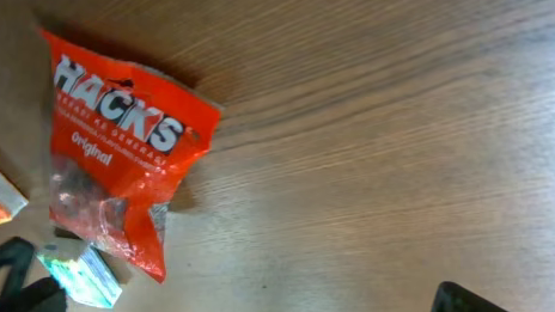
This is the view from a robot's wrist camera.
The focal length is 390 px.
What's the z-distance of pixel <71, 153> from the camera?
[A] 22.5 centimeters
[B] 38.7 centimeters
A
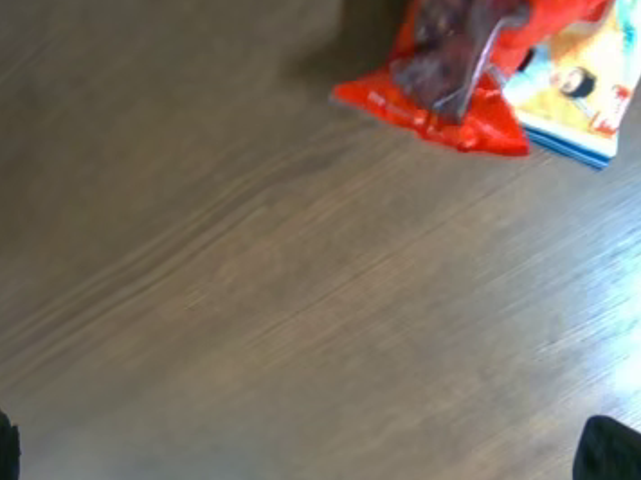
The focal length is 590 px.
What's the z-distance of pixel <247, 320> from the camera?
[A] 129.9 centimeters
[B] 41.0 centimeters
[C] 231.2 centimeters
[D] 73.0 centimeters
B
